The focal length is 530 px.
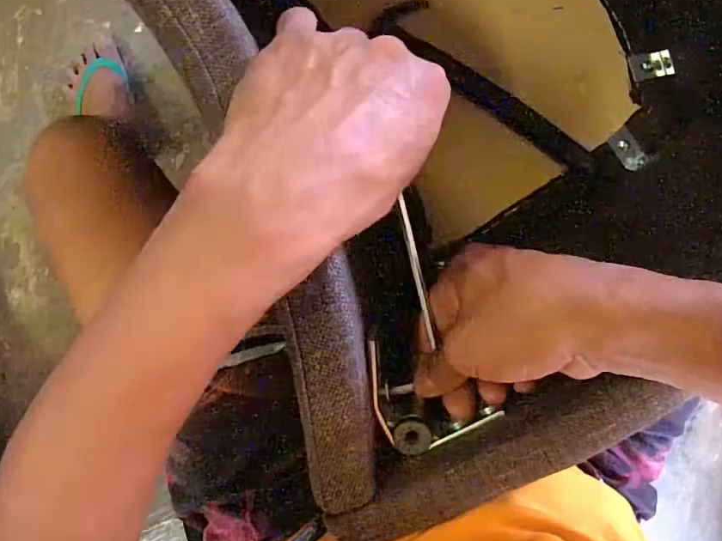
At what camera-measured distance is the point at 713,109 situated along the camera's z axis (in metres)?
0.506

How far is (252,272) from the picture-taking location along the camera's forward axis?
0.174m

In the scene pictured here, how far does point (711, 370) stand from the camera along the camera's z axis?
0.178 metres

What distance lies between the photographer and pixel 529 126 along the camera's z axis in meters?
0.548

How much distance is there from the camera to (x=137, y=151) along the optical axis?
39.3 centimetres

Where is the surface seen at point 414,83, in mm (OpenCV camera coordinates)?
(20, -76, 202)

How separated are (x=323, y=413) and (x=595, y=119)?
0.459 m

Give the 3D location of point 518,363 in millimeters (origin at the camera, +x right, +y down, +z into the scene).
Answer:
(70, 41, 227)

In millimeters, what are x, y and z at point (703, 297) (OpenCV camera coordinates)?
(134, 7, 177)

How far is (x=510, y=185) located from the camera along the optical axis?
559mm

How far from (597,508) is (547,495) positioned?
0.133ft

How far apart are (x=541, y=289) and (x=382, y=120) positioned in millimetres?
95

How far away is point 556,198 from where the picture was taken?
1.825 feet

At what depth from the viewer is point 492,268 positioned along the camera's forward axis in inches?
9.42

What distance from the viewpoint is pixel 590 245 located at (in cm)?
56.2
